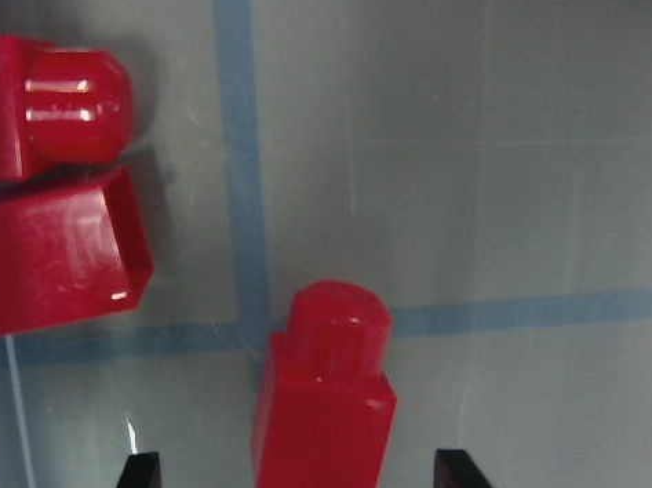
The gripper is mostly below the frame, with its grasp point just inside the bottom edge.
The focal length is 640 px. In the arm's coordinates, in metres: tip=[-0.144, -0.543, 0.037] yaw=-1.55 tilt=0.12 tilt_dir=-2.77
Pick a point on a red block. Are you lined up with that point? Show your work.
Red block: at (327, 400)
Where the gripper would land: (295, 480)
Gap right in the image ≈ 0.007 m
Gap up in the image ≈ 0.022 m
Image right, in the arm's axes = (cos(yaw), sin(yaw)) = (cos(-1.55), sin(-1.55)) = (0.021, -1.000)
Image up, in the arm's axes = (-sin(yaw), cos(yaw)) = (1.000, 0.021)
Move = gap right × image right + gap up × image up = 0.007 × (0.021, -1.000) + 0.022 × (1.000, 0.021) = (0.022, -0.007) m
Target = tip + move = (-0.144, -0.543) + (0.022, -0.007) = (-0.122, -0.550) m
Length of the move = √(0.022² + (-0.007)²) = 0.023 m
Lined up (within 0.02 m)? 0.023 ≥ 0.02, so no
